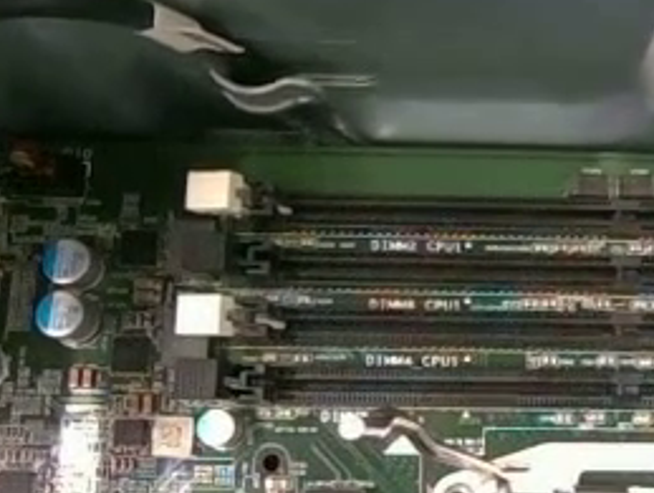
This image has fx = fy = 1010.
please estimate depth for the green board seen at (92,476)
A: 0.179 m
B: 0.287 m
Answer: A
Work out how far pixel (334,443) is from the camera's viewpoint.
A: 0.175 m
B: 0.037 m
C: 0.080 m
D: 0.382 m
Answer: A
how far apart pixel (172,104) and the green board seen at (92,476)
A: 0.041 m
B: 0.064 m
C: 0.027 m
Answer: B
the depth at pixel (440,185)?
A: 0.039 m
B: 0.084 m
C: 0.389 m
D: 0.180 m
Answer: D
